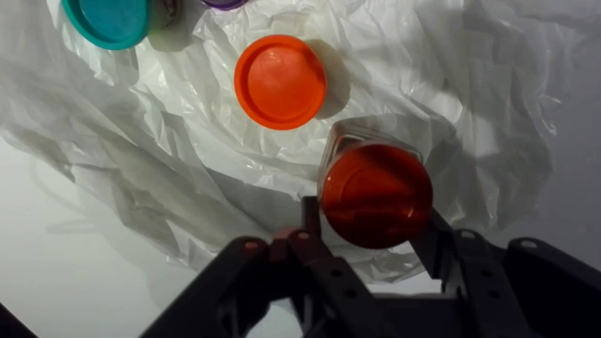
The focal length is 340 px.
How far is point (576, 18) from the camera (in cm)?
19.9
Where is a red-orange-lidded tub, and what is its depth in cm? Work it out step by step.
Pixel: (280, 84)
Endpoints: (280, 34), (280, 130)
Size in the image = 130 - 34 = 96 px
True size ~ 5.1 cm
Depth = focal length * true size / size in the image = 340 * 5.1 / 96 = 18.1 cm
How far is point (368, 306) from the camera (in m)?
0.082
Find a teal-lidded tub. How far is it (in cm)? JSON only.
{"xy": [113, 20], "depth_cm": 19.3}
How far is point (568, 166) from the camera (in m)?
0.234
